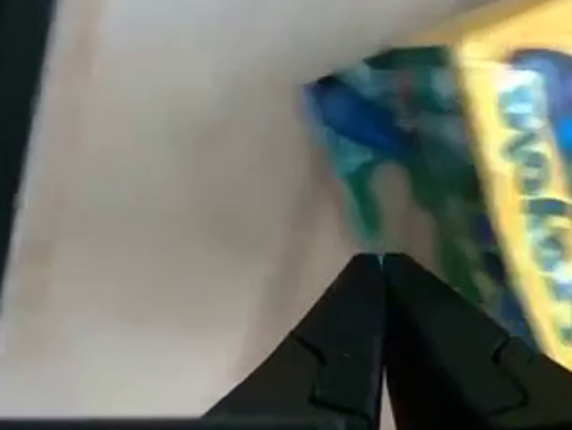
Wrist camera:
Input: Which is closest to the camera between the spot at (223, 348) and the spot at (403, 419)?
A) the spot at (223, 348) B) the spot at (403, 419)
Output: B
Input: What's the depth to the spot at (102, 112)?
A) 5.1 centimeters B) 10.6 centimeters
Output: B
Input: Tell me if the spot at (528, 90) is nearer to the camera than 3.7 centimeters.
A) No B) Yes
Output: A
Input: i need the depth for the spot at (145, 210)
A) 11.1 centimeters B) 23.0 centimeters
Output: A
